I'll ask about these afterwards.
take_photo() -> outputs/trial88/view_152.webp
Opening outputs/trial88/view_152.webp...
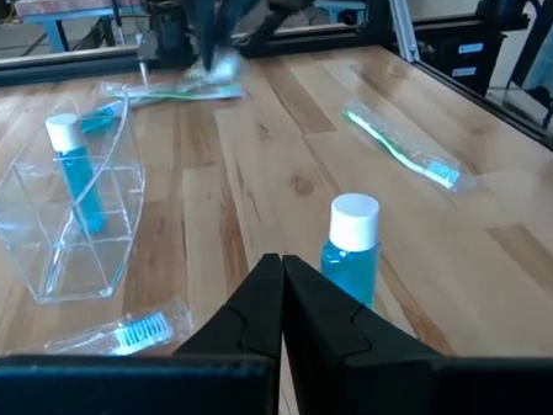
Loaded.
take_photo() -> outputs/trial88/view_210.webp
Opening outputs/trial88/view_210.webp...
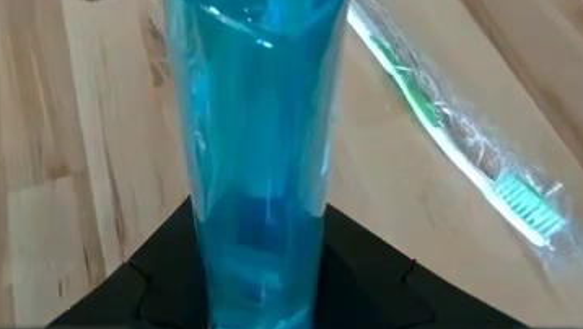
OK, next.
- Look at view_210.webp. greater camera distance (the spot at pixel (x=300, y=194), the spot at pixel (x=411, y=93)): The spot at pixel (x=411, y=93).
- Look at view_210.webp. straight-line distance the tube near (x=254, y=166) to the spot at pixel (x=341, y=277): 2.5 cm.
